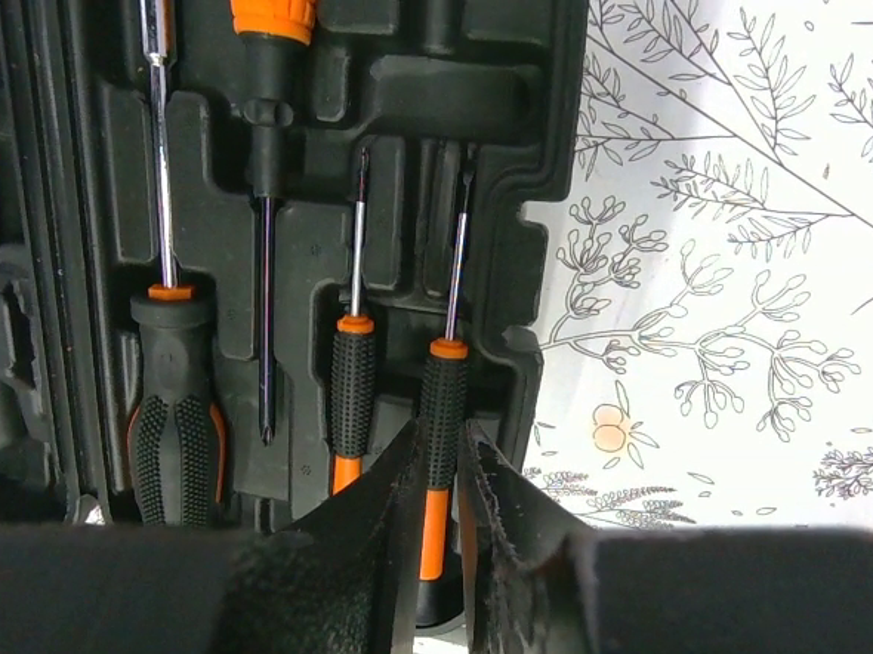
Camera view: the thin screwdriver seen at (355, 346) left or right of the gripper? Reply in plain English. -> The side of the gripper that the thin screwdriver seen at (355, 346) is on is the left.
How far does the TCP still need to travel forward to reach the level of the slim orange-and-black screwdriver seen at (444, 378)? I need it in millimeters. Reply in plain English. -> In the gripper's forward direction, the gap from the tips to the slim orange-and-black screwdriver seen at (444, 378) measures 21 mm.
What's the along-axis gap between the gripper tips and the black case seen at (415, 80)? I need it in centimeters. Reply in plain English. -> Ignoring sideways offset, the black case seen at (415, 80) is ahead of the fingertips along the approach axis by 7.9 cm.
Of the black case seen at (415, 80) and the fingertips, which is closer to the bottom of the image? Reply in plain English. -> The fingertips are nearer the bottom of the image than the black case seen at (415, 80).
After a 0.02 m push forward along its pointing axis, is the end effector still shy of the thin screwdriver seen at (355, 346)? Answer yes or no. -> yes
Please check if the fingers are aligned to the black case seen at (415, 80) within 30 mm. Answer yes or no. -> no
